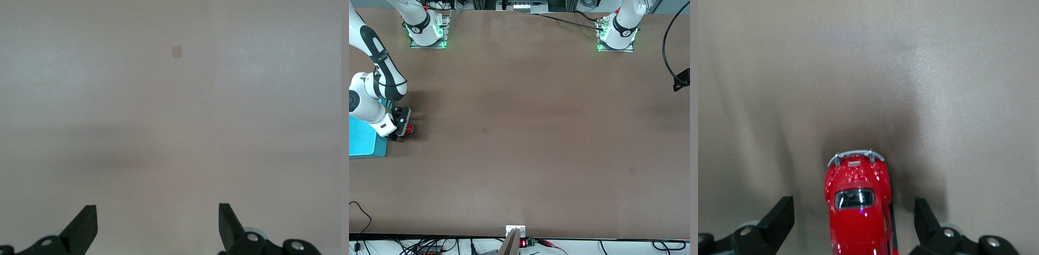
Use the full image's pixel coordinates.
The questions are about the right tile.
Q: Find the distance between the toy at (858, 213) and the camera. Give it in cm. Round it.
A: 12
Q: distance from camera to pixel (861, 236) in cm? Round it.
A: 11
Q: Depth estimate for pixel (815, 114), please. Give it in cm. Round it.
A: 15
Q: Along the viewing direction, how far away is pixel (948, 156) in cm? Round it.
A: 15
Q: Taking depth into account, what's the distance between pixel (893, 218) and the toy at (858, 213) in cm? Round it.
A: 5
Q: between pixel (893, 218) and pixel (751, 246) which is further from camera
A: pixel (893, 218)
